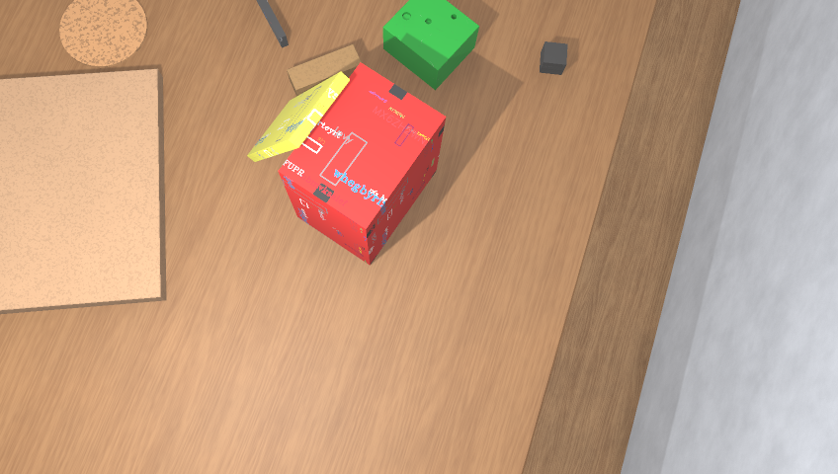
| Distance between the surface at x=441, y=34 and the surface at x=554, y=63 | 13 cm |
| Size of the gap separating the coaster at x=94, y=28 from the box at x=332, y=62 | 17 cm |
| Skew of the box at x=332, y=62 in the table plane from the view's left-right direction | 24 degrees |
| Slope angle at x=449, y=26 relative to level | 0 degrees |
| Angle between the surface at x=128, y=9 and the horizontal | 0 degrees |
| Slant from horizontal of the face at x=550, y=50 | 0 degrees |
